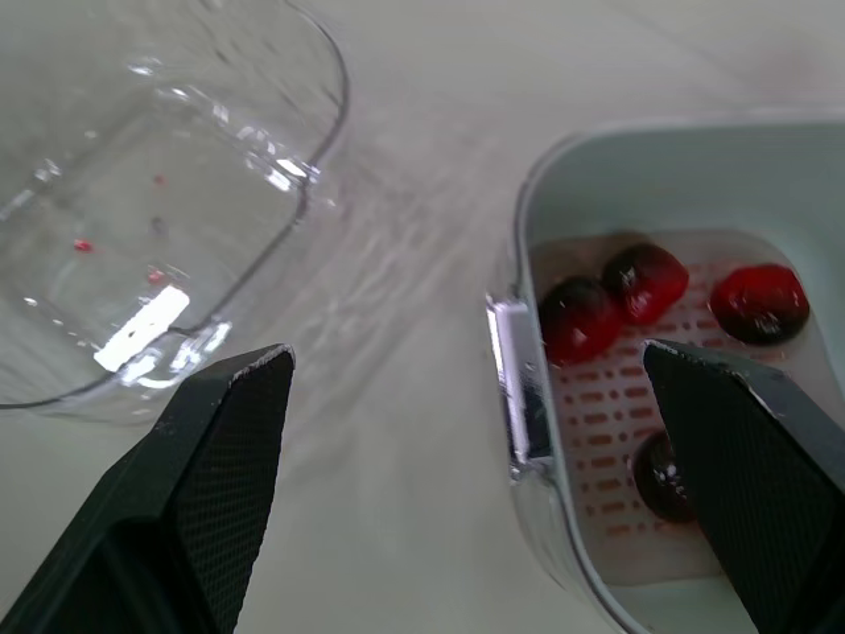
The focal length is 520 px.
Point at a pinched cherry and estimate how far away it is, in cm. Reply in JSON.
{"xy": [758, 304], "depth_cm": 19.4}
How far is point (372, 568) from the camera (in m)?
0.181
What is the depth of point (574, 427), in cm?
19.2
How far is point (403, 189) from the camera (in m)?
0.225
